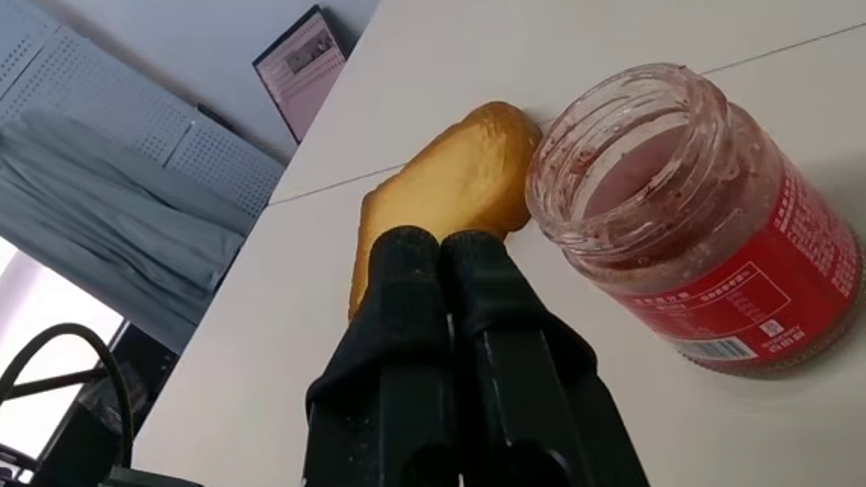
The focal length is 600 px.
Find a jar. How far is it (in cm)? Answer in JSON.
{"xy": [665, 195], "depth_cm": 13.3}
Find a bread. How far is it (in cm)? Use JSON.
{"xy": [464, 180], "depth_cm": 32.5}
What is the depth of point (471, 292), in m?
0.076
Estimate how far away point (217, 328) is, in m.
0.593
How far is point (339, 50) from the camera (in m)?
0.981
